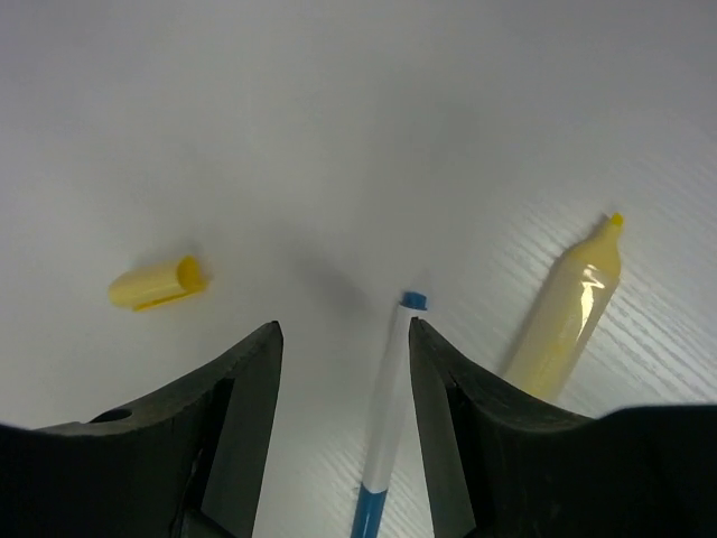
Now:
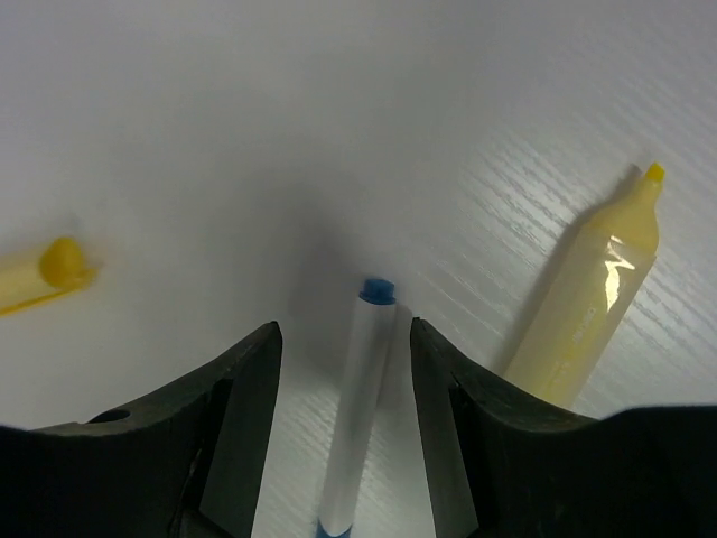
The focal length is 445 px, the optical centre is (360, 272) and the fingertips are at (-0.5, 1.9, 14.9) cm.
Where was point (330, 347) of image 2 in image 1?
[375, 346]
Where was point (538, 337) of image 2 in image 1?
[533, 339]
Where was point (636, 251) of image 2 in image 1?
[605, 275]
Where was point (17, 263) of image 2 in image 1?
[160, 271]
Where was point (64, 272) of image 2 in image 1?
[188, 280]
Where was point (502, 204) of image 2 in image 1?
[506, 241]
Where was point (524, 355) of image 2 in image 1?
[523, 353]
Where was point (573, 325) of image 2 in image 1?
[558, 329]
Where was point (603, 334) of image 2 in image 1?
[581, 337]
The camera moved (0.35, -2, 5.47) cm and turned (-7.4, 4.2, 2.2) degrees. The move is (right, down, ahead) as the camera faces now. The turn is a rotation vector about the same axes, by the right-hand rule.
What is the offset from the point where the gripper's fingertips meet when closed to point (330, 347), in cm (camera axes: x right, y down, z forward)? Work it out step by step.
In image 1: (375, 346)
Lens distortion: small
Without the rotation = (375, 346) rotated by (7.4, -4.2, -2.2) degrees = (344, 288)
Disparity in y = 288 − 347 = -59 px
Pixels from centre = 288 − 272 = 16 px
Depth = (focal length × move down − pixels from centre × move ahead) / disparity = (445 × (-2) − 16 × 5.47) / (-59) = (-890 − 87.52) / (-59) = -977.52 / (-59) = 16.6 cm
Right of the camera = (x − centre x) × depth / focal length = (330 − 360) × 16.6 / 445 = -1.1 cm
Down from the camera = (y − centre y) × depth / focal length = (347 − 272) × 16.6 / 445 = 2.8 cm
Offset = (right, down, depth) − fingertips = (-1.1, 2.8, 16.6) − (-0.5, 1.9, 14.9) = (-0.6, 0.9, 1.7) cm
Would the fingertips close on that exact spot? no
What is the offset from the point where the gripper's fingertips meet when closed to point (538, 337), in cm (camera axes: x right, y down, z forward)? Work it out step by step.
In image 1: (533, 339)
Lens distortion: small
Without the rotation = (533, 339) rotated by (7.4, -4.2, -2.2) degrees = (496, 274)
Disparity in y = 274 − 337 = -63 px
Pixels from centre = 274 − 272 = 2 px
Depth = (focal length × move down − pixels from centre × move ahead) / disparity = (445 × (-2) − 2 × 5.47) / (-63) = (-890 − 10.94) / (-63) = -900.94 / (-63) = 14.3 cm
Right of the camera = (x − centre x) × depth / focal length = (538 − 360) × 14.3 / 445 = 5.7 cm
Down from the camera = (y − centre y) × depth / focal length = (337 − 272) × 14.3 / 445 = 2.1 cm
Offset = (right, down, depth) − fingertips = (5.7, 2.1, 14.3) − (-0.5, 1.9, 14.9) = (6.2, 0.2, -0.6) cm
Would the fingertips close on that exact spot? no
